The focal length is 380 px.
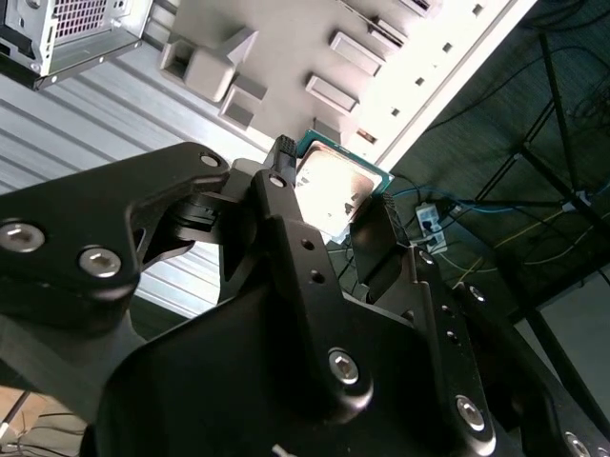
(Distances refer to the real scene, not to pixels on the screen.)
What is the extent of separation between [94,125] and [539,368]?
491mm

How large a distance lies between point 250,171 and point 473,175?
1401 mm

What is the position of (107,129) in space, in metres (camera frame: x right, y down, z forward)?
(-0.235, -0.117, 0.447)

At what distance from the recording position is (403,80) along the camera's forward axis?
1.306 feet

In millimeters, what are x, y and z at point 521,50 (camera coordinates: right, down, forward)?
(659, -532, 1127)

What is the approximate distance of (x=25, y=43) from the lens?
0.234 m

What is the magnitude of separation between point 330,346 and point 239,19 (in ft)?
1.245

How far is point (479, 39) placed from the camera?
1.219 ft

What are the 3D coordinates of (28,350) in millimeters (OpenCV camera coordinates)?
(-45, 20, 60)

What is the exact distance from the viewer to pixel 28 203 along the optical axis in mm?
67

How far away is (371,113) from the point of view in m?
0.420

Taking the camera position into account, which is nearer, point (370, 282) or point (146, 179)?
point (146, 179)

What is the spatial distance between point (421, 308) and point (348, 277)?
1.611m

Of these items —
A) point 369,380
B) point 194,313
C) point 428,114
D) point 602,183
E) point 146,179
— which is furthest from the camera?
point 602,183

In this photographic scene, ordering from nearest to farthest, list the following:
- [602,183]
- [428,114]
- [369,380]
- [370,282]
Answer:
[369,380] → [370,282] → [428,114] → [602,183]

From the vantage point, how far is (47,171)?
486 millimetres

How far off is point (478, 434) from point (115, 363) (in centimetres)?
6.5

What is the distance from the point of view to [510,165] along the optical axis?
1306 mm

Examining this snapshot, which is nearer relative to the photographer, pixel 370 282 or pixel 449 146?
pixel 370 282

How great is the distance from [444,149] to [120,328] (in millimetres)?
1389

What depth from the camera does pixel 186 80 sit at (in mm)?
267

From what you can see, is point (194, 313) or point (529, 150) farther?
point (529, 150)

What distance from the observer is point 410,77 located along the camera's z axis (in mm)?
397
